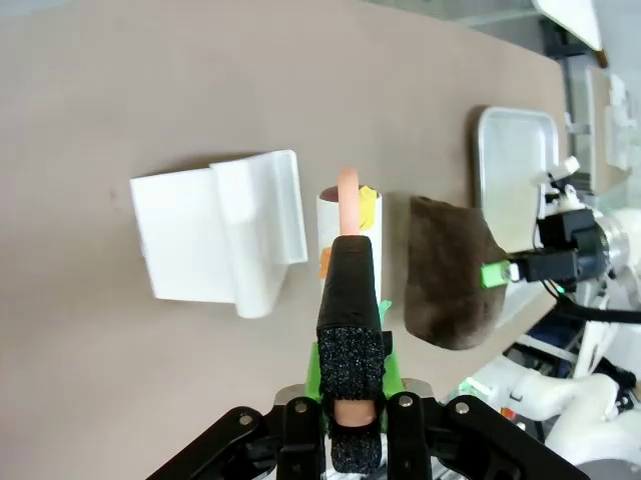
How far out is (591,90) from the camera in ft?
4.058

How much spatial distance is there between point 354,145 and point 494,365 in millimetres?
726

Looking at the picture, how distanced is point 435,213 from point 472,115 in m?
0.205

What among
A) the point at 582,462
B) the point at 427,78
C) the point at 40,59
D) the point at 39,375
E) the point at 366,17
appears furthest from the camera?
the point at 582,462

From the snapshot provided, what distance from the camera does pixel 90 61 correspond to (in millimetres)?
222

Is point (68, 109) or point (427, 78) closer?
point (68, 109)

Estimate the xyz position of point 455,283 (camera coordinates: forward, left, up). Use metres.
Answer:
(0.381, -0.148, -0.042)

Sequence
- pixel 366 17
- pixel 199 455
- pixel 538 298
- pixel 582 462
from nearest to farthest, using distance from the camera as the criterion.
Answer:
pixel 199 455
pixel 366 17
pixel 582 462
pixel 538 298

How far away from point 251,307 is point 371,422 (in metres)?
0.160

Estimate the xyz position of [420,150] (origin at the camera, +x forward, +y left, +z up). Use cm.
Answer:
(42.7, -12.3, 11.7)

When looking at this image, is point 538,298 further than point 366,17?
Yes

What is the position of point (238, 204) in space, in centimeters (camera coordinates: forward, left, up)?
(22.8, 5.2, 2.6)

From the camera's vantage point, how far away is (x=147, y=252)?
278mm

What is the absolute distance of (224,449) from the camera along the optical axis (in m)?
0.081

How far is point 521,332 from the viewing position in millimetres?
708

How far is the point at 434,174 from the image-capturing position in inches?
17.63

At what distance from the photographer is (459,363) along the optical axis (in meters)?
0.575

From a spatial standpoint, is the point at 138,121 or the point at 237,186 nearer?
the point at 237,186

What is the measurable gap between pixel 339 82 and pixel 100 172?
9.60 inches

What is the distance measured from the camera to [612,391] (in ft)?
2.069

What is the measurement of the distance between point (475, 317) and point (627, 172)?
2445 mm

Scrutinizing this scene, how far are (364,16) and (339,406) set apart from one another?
39.3 centimetres

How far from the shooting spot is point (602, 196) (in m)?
1.454
